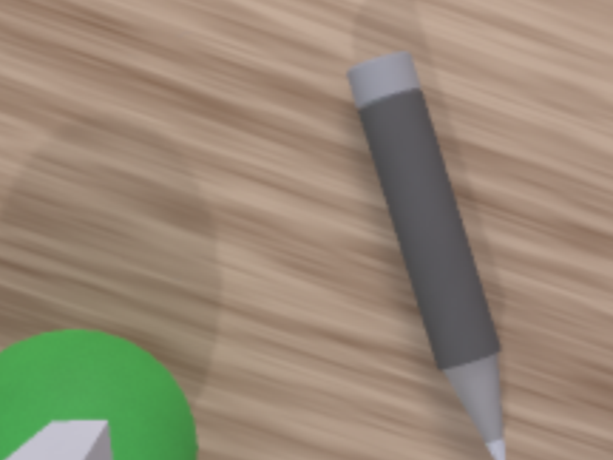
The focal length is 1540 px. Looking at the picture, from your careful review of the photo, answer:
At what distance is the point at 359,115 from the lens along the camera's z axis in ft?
1.243

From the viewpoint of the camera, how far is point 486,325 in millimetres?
372

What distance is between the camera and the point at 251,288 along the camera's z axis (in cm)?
39.0

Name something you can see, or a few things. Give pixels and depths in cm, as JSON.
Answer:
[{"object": "ball", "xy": [80, 390], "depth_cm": 34.2}, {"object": "marker", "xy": [432, 237], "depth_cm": 37.0}]

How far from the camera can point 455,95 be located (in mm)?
386
